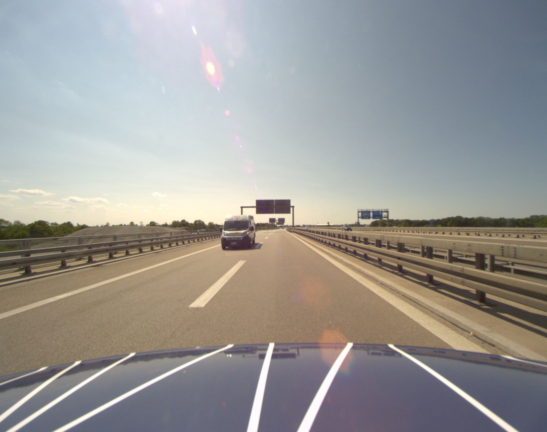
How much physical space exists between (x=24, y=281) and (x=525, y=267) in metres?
12.3

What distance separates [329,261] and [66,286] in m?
9.31

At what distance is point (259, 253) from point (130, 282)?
7.47 m

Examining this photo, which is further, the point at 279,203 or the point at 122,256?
the point at 279,203

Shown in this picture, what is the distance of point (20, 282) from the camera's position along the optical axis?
7.35m

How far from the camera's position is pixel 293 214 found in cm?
6609

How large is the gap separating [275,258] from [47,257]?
9.83m

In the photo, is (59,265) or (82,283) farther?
(59,265)

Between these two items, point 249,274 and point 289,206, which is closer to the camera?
point 249,274

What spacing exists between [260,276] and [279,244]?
11.6 m

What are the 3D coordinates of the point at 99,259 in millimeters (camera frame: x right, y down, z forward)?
(-9148, 2274, 12035)

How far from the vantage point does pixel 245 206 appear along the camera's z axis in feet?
218

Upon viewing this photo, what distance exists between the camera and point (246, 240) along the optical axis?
51.1ft

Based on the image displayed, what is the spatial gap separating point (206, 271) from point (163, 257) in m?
6.02

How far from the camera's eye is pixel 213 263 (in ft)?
34.8

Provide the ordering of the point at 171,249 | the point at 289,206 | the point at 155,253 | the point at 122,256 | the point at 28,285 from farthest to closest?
the point at 289,206 > the point at 171,249 > the point at 155,253 > the point at 122,256 > the point at 28,285

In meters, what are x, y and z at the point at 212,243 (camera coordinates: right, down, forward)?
(-6.30, 2.81, 23.72)

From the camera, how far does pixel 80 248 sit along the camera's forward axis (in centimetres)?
1008

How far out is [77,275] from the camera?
870 centimetres

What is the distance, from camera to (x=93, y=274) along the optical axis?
345 inches

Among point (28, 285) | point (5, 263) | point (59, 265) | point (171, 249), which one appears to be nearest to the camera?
point (28, 285)

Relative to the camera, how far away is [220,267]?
9.56m

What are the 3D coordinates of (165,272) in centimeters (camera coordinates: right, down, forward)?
(-412, 215, 870)
